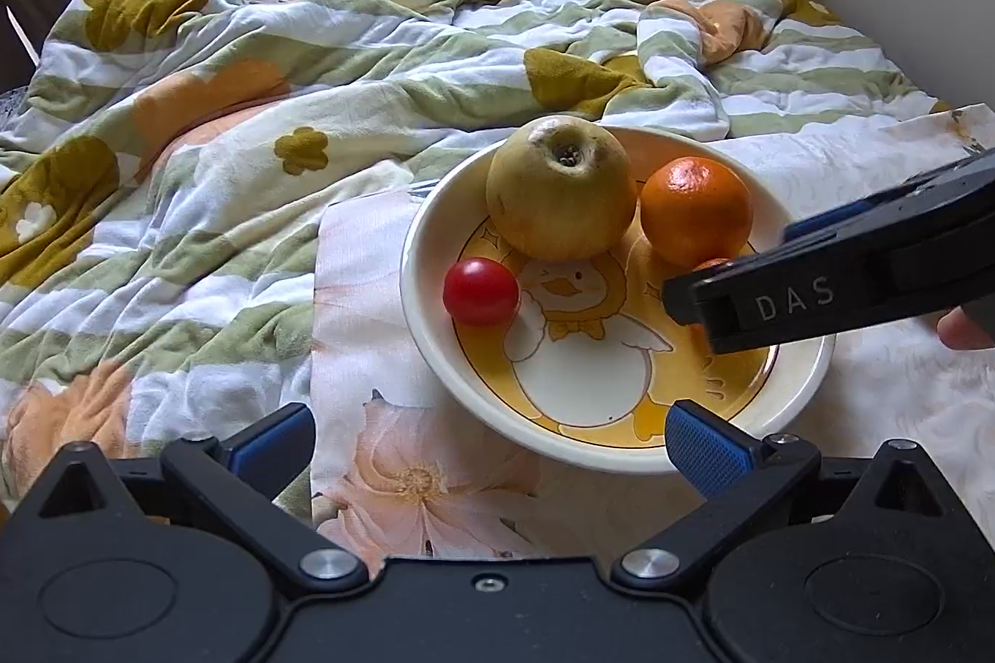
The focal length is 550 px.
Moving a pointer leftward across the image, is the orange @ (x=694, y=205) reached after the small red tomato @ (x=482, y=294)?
No
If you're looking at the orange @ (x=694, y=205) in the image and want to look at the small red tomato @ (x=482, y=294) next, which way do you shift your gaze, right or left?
Left
